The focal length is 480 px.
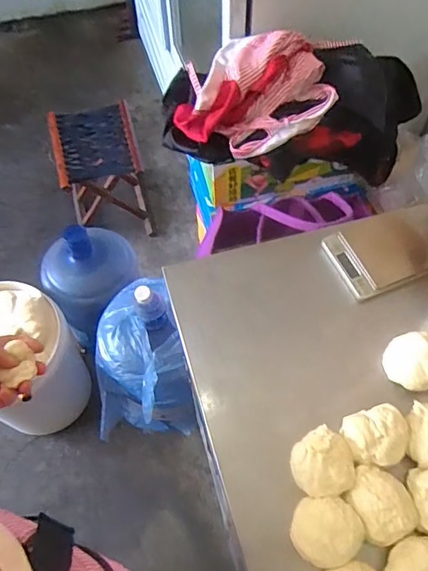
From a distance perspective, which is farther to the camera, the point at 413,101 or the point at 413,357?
the point at 413,101

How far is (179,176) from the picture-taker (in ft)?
5.80

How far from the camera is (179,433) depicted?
1.28 m

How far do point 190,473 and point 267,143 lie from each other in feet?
2.79

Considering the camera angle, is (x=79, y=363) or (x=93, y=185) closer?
(x=79, y=363)

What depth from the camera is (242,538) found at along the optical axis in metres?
0.51

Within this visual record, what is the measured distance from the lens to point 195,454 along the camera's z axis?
1263 mm

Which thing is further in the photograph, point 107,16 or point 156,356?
point 107,16

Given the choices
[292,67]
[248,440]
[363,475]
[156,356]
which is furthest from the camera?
[156,356]

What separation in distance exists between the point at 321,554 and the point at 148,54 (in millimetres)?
2141

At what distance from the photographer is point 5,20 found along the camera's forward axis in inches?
82.77

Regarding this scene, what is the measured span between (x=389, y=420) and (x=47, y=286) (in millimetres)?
921

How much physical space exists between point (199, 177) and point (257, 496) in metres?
0.69

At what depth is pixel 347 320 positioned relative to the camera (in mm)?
624

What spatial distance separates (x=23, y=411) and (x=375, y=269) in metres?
1.03

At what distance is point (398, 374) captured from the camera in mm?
560

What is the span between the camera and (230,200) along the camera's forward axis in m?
1.00

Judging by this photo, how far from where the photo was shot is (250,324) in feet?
2.02

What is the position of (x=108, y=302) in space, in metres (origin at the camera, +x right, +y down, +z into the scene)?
(-0.244, 0.043, 1.124)

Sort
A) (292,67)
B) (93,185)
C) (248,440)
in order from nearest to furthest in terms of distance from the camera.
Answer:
(248,440), (292,67), (93,185)

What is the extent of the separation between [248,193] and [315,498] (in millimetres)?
673

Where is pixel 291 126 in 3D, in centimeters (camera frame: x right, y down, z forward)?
(13.3, -26.8, 86.9)

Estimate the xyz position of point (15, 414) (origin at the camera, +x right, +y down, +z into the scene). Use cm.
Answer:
(-53.4, 34.9, 127.7)
